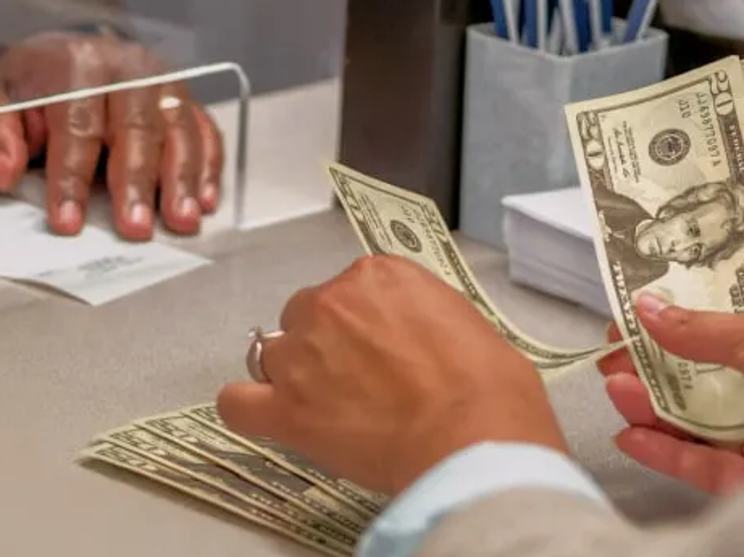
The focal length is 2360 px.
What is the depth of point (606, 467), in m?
0.924
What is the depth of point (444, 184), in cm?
116.0
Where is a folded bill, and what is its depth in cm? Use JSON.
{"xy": [686, 228], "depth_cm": 96.2}
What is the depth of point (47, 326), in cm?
102.3
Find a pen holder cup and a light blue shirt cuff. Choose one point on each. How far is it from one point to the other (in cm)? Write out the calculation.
Pen holder cup: at (533, 117), depth ≈ 111.4 cm
Light blue shirt cuff: at (428, 514), depth ≈ 71.3 cm
Offset in the image plane ≈ 15.9 cm
Depth offset = 111.4 − 71.3 = 40.1 cm
Straight-line distance = √(offset in the image plane² + depth offset²) = √(15.9² + 40.1²) = 43.1 cm
